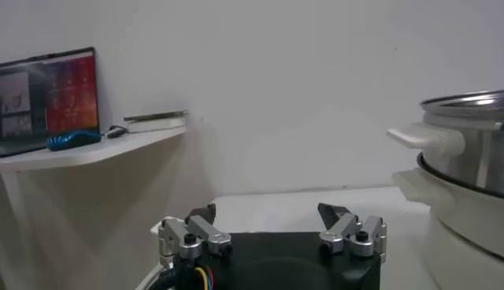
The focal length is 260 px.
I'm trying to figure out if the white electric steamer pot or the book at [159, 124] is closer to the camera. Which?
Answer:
the white electric steamer pot
